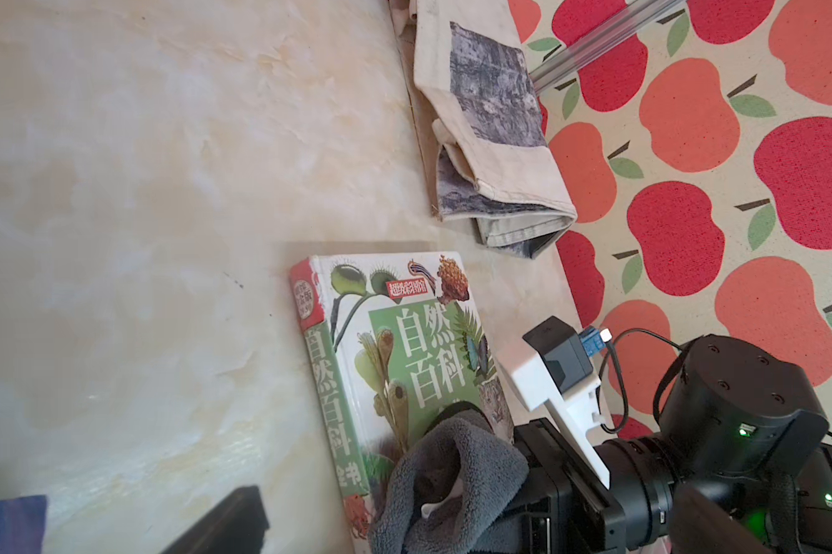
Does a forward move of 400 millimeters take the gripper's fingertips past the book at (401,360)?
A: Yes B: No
A: Yes
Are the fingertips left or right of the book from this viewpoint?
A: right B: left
A: right
